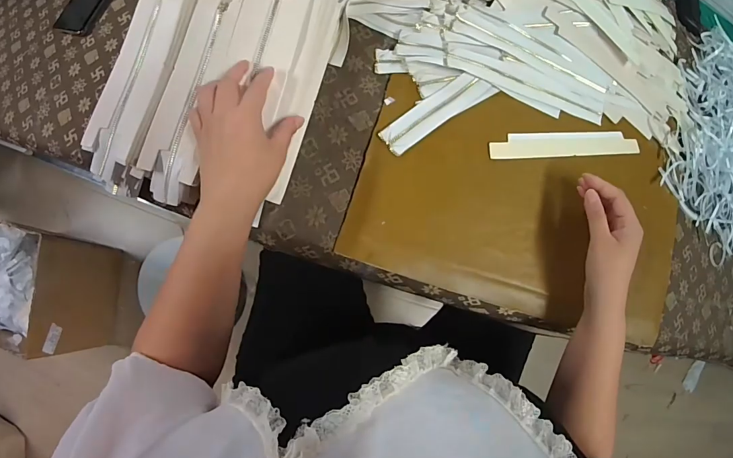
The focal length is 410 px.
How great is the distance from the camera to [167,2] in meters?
0.366

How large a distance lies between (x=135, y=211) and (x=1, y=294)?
527 millimetres

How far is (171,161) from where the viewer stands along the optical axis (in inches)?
15.06

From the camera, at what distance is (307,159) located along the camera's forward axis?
0.435m

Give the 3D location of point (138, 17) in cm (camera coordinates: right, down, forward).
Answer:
(-25.3, -24.2, 37.3)

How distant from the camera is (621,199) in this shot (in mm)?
363

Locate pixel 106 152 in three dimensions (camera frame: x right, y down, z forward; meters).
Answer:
(-0.279, -0.080, 0.377)

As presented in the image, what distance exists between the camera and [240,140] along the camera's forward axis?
0.316m

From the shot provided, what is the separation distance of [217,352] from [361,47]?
0.374m

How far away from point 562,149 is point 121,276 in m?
1.253

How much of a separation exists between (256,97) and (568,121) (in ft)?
1.214

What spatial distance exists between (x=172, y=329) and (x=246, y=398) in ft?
0.453

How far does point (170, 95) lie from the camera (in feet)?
1.249

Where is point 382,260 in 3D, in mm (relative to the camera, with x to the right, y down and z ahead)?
(17, 32, 425)

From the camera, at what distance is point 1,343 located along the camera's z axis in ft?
2.353

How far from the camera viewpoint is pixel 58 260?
2.636 feet

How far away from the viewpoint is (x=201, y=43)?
0.383 meters

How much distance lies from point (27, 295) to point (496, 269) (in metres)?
1.076
